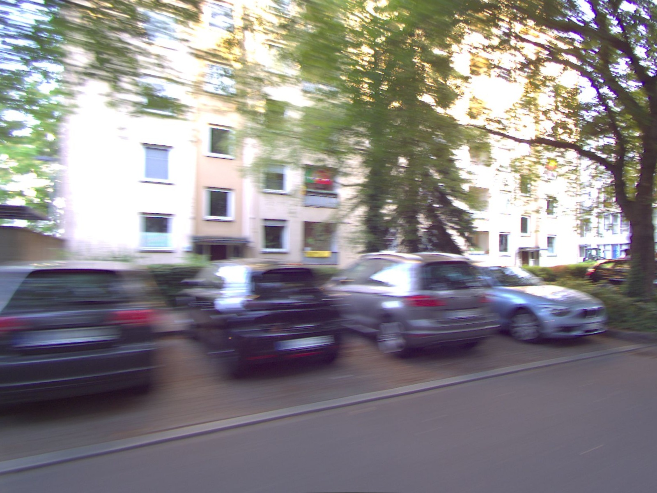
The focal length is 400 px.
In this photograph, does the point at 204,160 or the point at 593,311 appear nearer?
the point at 593,311

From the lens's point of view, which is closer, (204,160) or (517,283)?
(517,283)

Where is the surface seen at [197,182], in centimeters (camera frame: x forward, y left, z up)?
(1852, 583, 274)

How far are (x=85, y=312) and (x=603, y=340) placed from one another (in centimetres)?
810

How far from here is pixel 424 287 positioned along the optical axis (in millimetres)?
5892

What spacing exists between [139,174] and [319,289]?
48.2 ft

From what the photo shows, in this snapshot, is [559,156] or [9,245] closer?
[9,245]

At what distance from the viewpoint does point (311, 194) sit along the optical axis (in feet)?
67.9

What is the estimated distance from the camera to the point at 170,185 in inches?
698

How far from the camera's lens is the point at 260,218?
19.6 metres

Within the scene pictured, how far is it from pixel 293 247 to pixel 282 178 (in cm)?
331

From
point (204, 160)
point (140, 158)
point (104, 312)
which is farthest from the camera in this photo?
point (204, 160)

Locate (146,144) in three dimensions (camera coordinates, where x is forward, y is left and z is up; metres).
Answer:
(17.56, 7.61, 4.12)

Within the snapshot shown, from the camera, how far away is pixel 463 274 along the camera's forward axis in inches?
242

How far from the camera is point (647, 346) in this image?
679 centimetres

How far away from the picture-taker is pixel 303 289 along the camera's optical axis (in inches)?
205

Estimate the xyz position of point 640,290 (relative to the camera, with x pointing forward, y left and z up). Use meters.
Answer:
(8.67, -7.03, -0.95)

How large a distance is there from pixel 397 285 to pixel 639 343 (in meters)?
4.77

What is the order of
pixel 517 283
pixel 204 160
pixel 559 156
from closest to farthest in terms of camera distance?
pixel 517 283 → pixel 559 156 → pixel 204 160

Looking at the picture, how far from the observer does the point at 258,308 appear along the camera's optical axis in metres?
4.86

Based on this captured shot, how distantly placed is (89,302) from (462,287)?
4743 mm

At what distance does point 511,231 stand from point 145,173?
2274 cm

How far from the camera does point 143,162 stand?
17.5 metres
